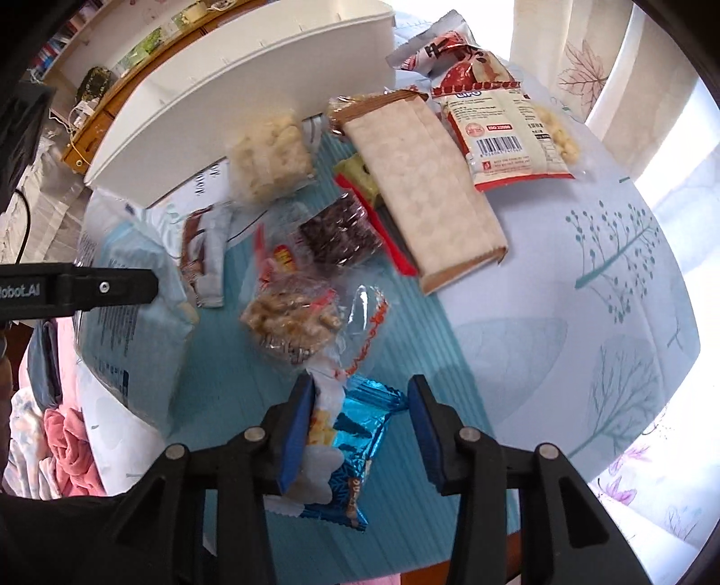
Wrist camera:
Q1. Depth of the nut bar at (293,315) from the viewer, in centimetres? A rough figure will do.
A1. 14

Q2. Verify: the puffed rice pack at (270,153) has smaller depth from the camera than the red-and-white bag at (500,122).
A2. No.

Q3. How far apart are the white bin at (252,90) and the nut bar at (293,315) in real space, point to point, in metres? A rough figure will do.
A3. 0.18

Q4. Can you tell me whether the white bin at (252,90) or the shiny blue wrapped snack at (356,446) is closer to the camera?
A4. shiny blue wrapped snack

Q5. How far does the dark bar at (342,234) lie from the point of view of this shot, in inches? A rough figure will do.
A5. 6

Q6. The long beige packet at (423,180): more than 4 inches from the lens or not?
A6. Yes.

